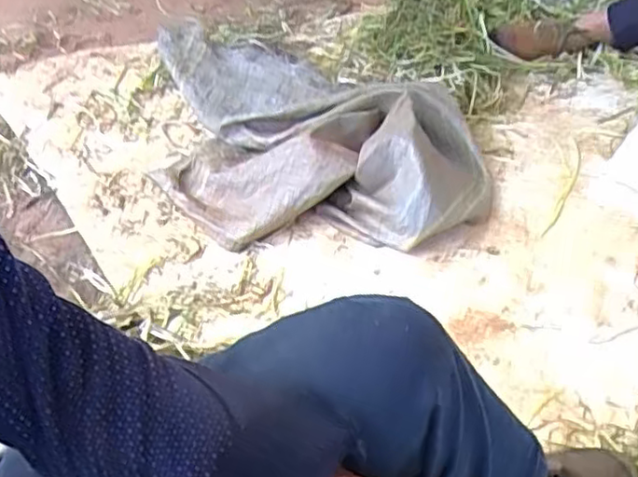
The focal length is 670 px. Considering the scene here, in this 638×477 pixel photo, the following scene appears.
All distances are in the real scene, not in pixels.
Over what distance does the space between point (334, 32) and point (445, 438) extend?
138.9 cm

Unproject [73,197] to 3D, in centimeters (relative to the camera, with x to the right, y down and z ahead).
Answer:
(-47.8, -8.1, 130.0)

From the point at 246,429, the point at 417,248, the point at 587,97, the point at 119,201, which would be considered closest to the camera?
the point at 246,429

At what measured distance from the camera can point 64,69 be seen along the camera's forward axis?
1.558 metres

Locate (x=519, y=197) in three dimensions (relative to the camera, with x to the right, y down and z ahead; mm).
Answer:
(359, -73, 1199)

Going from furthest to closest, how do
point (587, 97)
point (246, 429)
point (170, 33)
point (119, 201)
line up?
point (170, 33), point (587, 97), point (119, 201), point (246, 429)

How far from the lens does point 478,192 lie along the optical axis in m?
1.212

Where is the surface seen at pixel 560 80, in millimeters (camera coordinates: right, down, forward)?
(544, -357, 1509)

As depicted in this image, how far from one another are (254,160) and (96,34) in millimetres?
722

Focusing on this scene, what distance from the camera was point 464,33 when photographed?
1.509 meters

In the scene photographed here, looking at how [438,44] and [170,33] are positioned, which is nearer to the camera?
[438,44]

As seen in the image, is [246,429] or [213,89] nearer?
[246,429]

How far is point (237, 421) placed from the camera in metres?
0.384

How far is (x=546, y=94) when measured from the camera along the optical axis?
4.872ft

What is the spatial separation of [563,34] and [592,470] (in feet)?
3.537

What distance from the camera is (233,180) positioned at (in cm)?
124.4

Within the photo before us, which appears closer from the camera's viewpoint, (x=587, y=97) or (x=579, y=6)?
(x=587, y=97)

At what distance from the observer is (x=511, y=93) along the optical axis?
4.812 ft

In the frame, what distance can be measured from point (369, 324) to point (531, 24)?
52.42 inches

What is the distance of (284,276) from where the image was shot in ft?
3.664

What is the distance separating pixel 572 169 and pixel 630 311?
0.337m

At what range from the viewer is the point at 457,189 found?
3.613 feet

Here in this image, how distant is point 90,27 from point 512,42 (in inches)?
42.13
